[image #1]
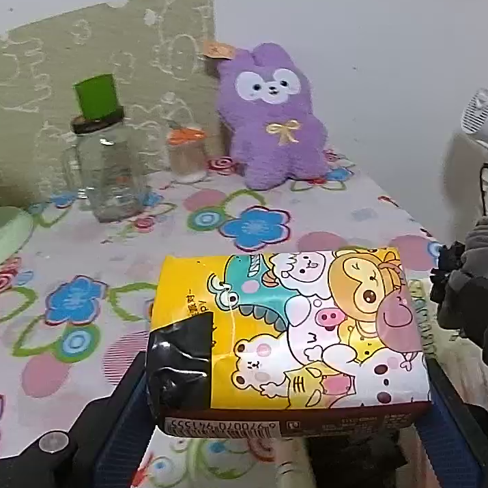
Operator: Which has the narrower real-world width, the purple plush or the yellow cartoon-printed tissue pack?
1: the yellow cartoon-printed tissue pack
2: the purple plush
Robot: 1
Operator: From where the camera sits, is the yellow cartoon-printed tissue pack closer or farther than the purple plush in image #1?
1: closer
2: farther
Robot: 1
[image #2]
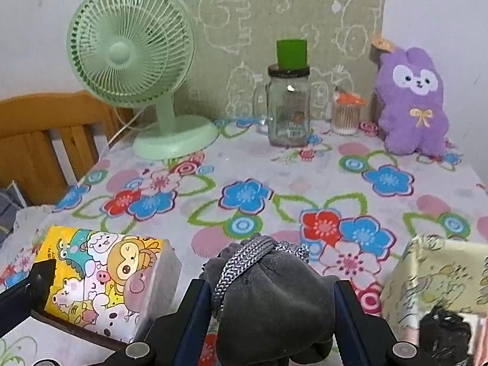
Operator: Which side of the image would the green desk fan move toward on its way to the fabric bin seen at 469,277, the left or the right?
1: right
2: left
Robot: 1
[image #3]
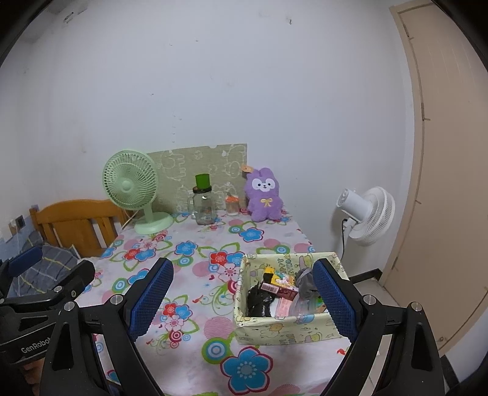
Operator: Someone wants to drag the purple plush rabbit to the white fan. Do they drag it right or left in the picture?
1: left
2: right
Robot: 2
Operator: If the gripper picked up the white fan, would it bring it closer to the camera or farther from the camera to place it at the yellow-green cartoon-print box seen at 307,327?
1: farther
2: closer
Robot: 2
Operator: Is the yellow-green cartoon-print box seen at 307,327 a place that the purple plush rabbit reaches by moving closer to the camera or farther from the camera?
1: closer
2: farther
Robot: 1
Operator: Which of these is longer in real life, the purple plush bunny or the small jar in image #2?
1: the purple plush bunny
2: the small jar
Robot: 1
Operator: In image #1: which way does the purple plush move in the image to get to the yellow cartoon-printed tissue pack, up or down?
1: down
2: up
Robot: 1
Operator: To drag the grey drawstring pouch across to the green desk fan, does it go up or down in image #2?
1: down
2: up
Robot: 2
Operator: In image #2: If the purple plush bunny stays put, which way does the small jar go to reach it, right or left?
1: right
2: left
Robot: 1
